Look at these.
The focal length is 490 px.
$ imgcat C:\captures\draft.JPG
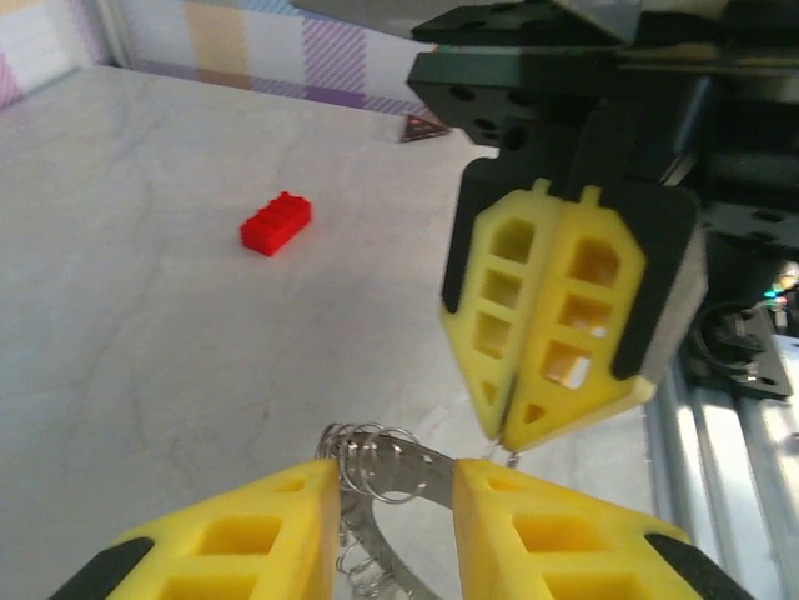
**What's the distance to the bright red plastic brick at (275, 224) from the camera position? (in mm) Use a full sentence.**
In this image, the depth of the bright red plastic brick at (275, 224) is roughly 412 mm.

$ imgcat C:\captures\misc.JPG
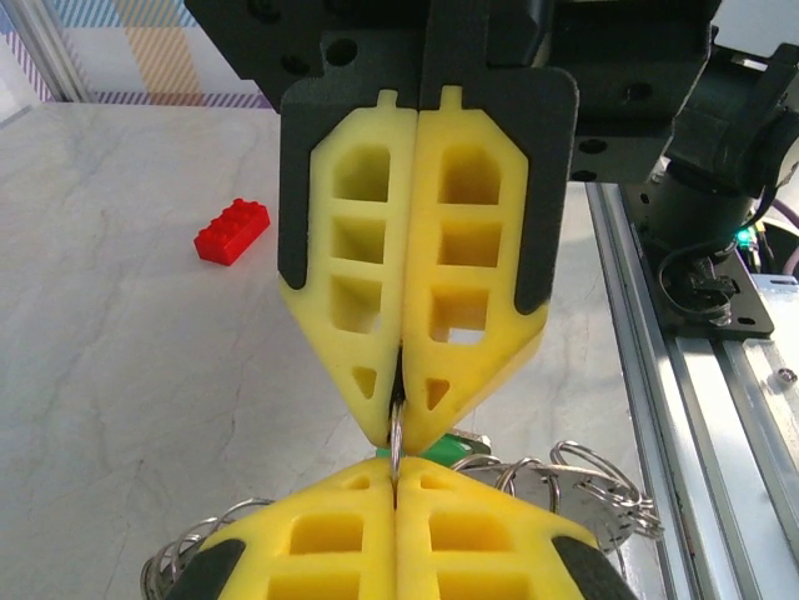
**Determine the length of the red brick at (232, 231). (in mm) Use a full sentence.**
The span of the red brick at (232, 231) along its longest direction is 68 mm.

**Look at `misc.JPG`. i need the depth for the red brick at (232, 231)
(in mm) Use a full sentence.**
Measured from the camera, the red brick at (232, 231) is 404 mm away.

